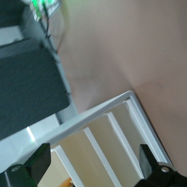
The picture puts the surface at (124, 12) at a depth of 12.2 inches.
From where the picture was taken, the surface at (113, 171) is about 12.6 inches away.
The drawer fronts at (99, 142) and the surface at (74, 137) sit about 2.4 inches from each other.
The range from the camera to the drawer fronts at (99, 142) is 12.7 inches.
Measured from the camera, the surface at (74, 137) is 11.6 inches away.
